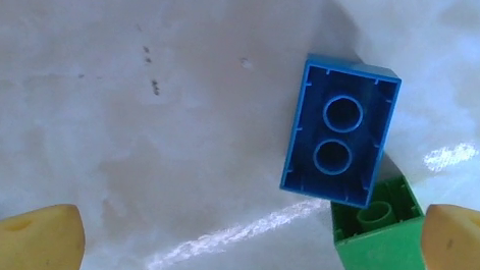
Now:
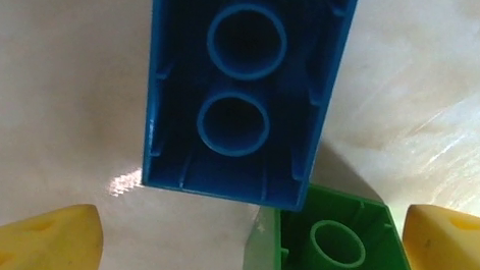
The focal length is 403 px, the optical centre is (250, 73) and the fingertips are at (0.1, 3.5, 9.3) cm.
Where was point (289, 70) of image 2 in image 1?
[359, 132]
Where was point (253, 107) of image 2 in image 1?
[343, 147]
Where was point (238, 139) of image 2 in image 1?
[334, 165]
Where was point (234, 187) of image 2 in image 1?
[330, 193]
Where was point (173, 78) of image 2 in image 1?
[303, 130]
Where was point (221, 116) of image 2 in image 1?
[326, 152]
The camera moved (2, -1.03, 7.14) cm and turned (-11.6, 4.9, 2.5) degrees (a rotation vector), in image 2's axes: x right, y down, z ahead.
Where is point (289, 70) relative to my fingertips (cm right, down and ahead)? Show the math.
Same point in image 1: (359, 132)
Lens distortion: small
With the camera's turn undone = (359, 132) rotated by (11.6, -4.9, -2.5) degrees = (323, 46)
Shift in x = 323 - 289 = 34 px
Pixels from centre = 323 - 250 = 73 px
Depth = (focal length * move right - pixels from centre * move ahead) / shift = (403 * 2 - 73 * 7.14) / 34 = (806 - 521.22) / 34 = 284.78 / 34 = 8.4 cm
Right of the camera = (x - centre x) * depth / focal length = (289 - 250) * 8.4 / 403 = 0.8 cm
Down from the camera = (y - centre y) * depth / focal length = (70 - 73) * 8.4 / 403 = -0.1 cm
Offset = (right, down, depth) - fingertips = (0.8, -0.1, 8.4) - (0.1, 3.5, 9.3) = (0.7, -3.6, -0.9) cm
Between the fingers? no
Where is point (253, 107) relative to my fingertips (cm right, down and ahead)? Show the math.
Same point in image 1: (343, 147)
Lens distortion: small
With the camera's turn undone = (343, 147) rotated by (11.6, -4.9, -2.5) degrees = (307, 61)
Shift in x = 307 - 253 = 54 px
Pixels from centre = 307 - 250 = 57 px
Depth = (focal length * move right - pixels from centre * move ahead) / shift = (403 * 2 - 57 * 7.14) / 54 = (806 - 406.98) / 54 = 399.02 / 54 = 7.4 cm
Right of the camera = (x - centre x) * depth / focal length = (253 - 250) * 7.4 / 403 = 0.1 cm
Down from the camera = (y - centre y) * depth / focal length = (107 - 73) * 7.4 / 403 = 0.6 cm
Offset = (right, down, depth) - fingertips = (0.1, 0.6, 7.4) - (0.1, 3.5, 9.3) = (0.0, -2.9, -1.9) cm
Between the fingers? no
